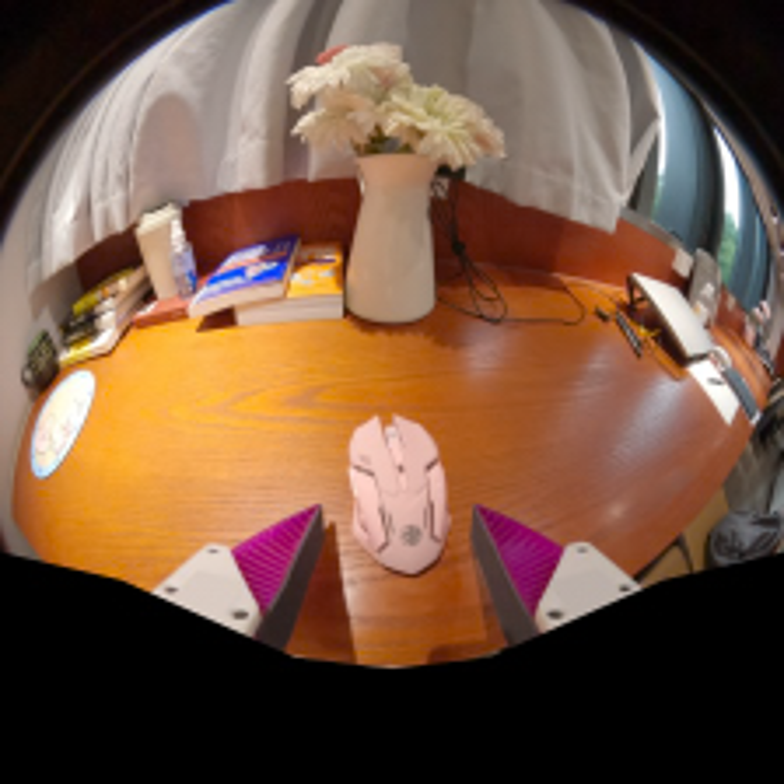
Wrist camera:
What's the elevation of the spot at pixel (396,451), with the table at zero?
It's 1.4 inches up.
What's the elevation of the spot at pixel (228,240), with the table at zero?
Its height is 2.8 inches.
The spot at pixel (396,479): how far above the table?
It's 1.6 inches up.
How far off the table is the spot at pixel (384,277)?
Its height is 2.5 inches.
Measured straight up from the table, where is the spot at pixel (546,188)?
Its height is 8.1 inches.
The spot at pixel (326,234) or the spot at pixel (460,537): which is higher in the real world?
It's the spot at pixel (326,234).
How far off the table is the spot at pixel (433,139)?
It's 9.2 inches up.
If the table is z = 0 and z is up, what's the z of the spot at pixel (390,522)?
Its height is 1.3 inches.
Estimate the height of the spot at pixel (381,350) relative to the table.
Its height is 0.0 inches.
